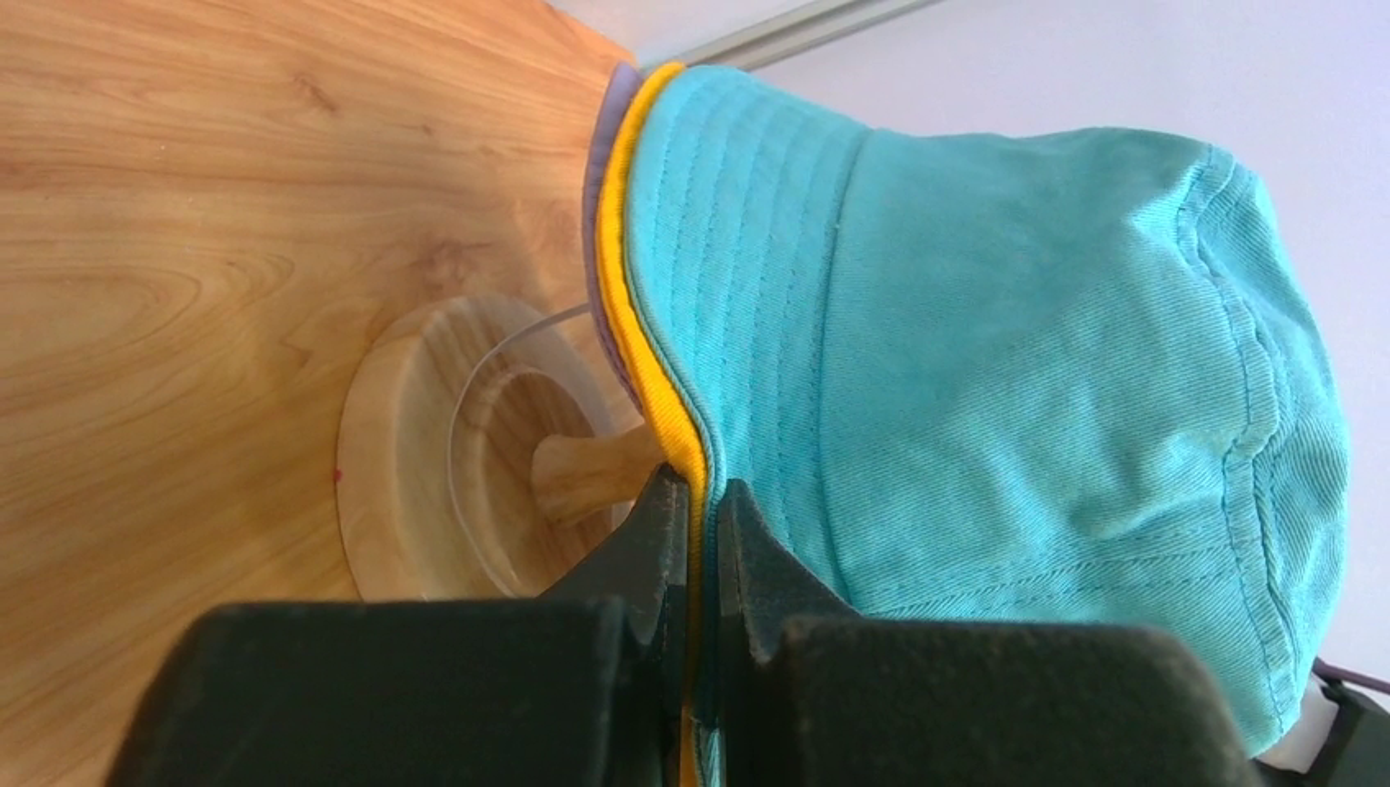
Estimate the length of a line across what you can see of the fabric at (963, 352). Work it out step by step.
Actual size ~ 17.6 cm
Edge pixels: (600, 220), (1344, 490)
Apparent size = sqrt((1344 - 600)**2 + (490 - 220)**2) = 791 px
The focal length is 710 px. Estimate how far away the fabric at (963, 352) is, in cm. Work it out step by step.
Depth = focal length * actual size / apparent size = 710 * 17.6 / 791 = 15.8 cm
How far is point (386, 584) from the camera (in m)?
0.20
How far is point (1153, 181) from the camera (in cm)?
17.7
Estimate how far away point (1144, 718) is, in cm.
3.1
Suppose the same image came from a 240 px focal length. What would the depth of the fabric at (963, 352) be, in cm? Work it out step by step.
Depth = focal length * actual size / apparent size = 240 * 17.6 / 791 = 5.3 cm
